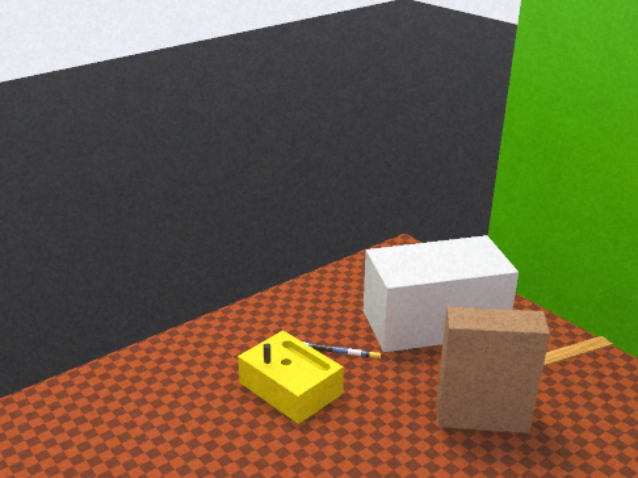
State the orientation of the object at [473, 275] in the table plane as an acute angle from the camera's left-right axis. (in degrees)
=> around 13 deg
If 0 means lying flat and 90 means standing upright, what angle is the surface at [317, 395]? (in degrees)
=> around 90 deg
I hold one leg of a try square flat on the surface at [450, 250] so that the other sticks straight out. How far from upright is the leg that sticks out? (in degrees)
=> around 0 deg
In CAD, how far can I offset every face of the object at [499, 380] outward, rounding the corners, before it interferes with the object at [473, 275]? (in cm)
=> around 10.3 cm
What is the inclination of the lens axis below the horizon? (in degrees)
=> around 29 deg
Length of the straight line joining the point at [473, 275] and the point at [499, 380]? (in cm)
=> around 16.8 cm
